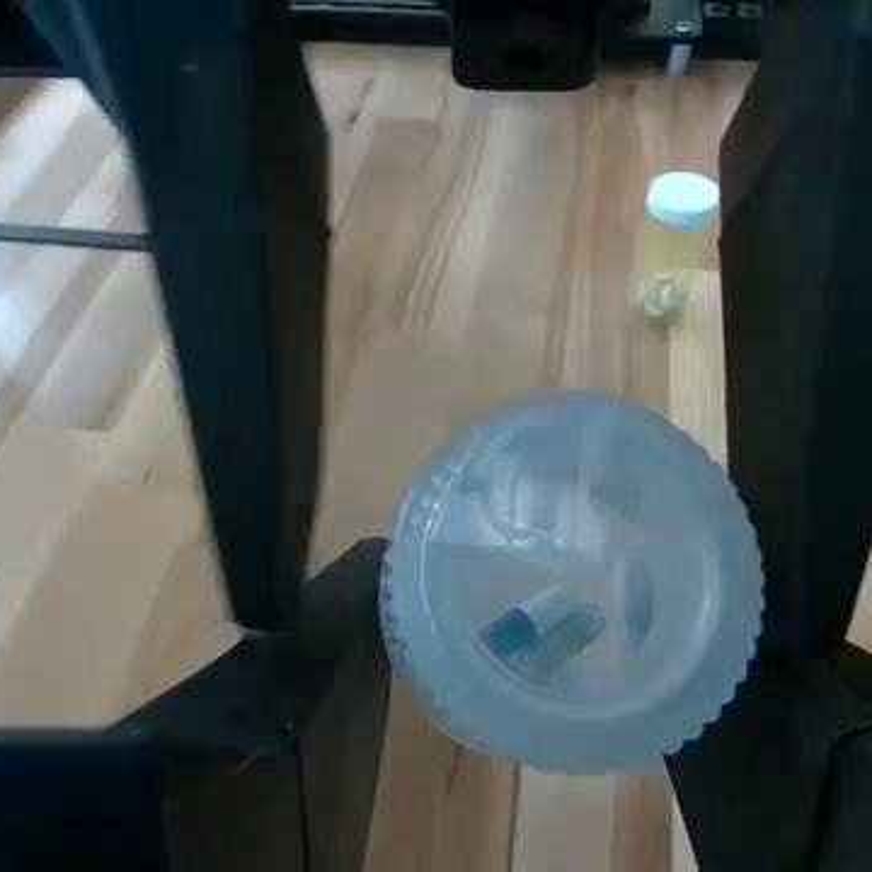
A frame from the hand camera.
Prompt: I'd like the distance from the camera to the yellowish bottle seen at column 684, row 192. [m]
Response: I'd estimate 0.302 metres.

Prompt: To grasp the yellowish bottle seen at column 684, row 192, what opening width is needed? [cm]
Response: The yellowish bottle seen at column 684, row 192: about 2.4 centimetres.

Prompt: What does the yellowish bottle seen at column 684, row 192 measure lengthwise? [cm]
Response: About 6.4 centimetres, I think.

